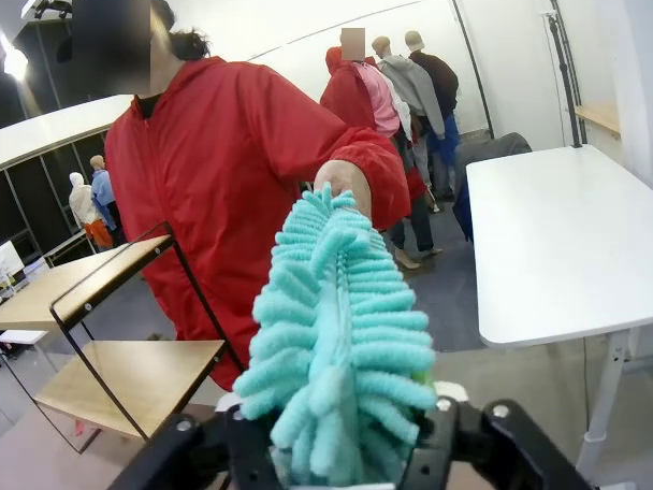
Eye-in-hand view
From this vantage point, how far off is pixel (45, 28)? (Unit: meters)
~4.885 m
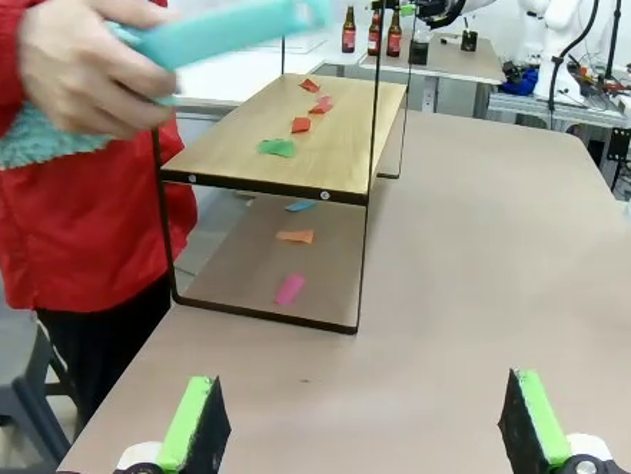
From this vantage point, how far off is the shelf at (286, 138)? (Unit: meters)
~0.553 m
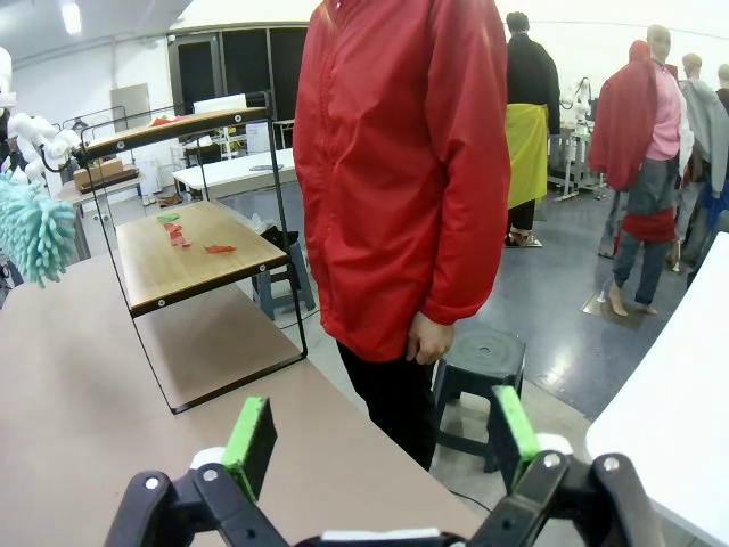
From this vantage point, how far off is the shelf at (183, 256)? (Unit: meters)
~0.525 m
